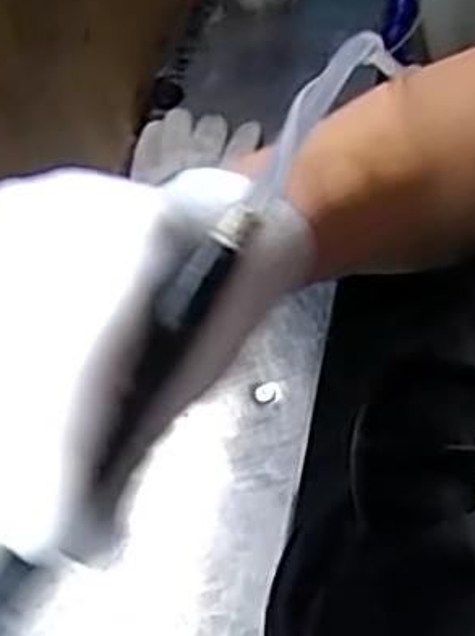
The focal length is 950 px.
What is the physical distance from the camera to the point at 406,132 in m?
0.353

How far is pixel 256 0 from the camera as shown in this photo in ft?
3.227

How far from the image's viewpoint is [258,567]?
647 mm

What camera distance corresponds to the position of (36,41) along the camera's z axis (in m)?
0.670

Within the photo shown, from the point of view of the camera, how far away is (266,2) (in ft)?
3.247

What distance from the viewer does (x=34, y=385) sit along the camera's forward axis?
238 millimetres

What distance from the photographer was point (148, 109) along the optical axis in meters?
0.885

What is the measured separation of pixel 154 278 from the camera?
0.723ft

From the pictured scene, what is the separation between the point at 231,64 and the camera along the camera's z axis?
0.939 meters

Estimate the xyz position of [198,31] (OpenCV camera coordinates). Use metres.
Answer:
(-0.039, -0.281, 0.946)
